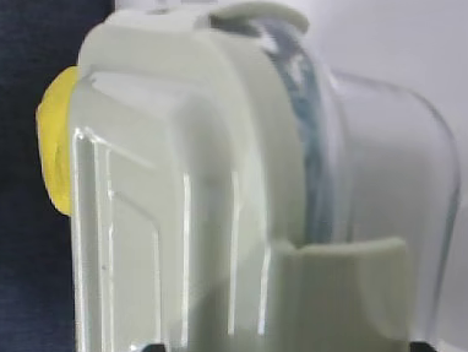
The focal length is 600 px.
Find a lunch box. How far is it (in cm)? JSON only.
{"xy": [216, 231], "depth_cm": 9.7}
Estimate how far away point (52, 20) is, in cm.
27.6
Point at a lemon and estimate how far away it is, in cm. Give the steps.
Pixel: (56, 137)
Endpoints: (52, 203), (57, 76)
Apparent span = √((57 - 52)² + (203 - 76)²) = 127 px
Physical span ≈ 5.4 cm
Distance = focal length · physical span / apparent span = 600 · 5.4 / 127 = 25.5 cm
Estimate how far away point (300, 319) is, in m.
0.09
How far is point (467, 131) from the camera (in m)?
0.13
